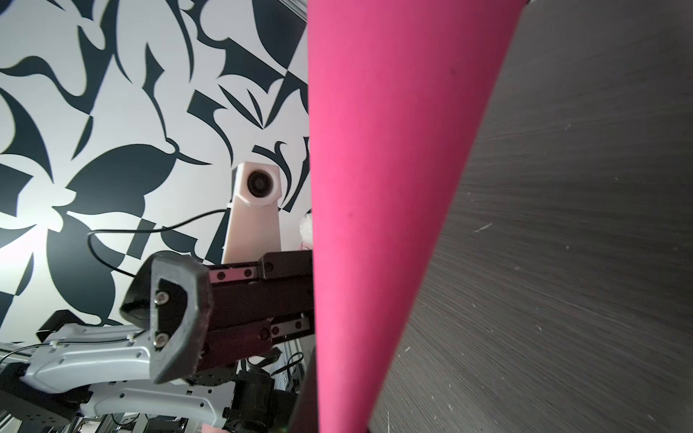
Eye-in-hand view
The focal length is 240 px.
depth from camera for point (325, 360)
Give it in cm. Say it as you would aloud.
seven centimetres
Depth estimate for point (266, 217), please. Give it in cm. Say it as you would aloud.
twenty centimetres
How far into the scene is point (558, 281), counting from the camera in cm? Say it as you would aloud.
twenty-one centimetres
In this picture, how far from the camera is point (274, 215) in cm? Say it as you would aloud.
twenty centimetres
How far apart are point (140, 215) and point (119, 269) in real space, point to point in cm? Say it as you would aloud.
thirteen centimetres
